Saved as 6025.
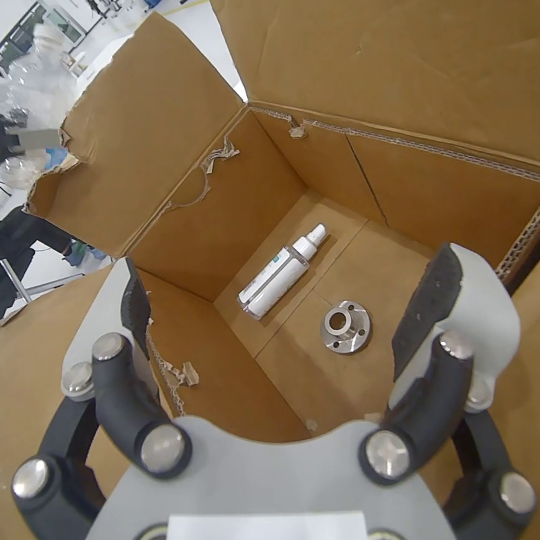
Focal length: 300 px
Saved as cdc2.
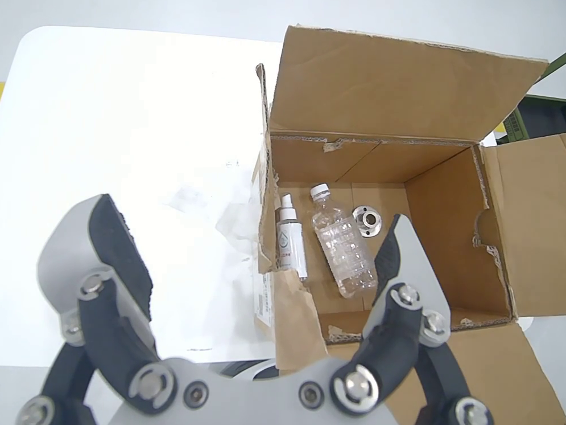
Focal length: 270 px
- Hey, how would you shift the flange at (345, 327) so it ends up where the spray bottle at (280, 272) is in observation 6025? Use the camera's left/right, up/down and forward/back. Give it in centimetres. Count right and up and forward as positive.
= [-6.4, 4.9, 5.5]
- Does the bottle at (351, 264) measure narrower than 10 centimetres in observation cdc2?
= yes
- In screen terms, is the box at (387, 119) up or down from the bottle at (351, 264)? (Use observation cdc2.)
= up
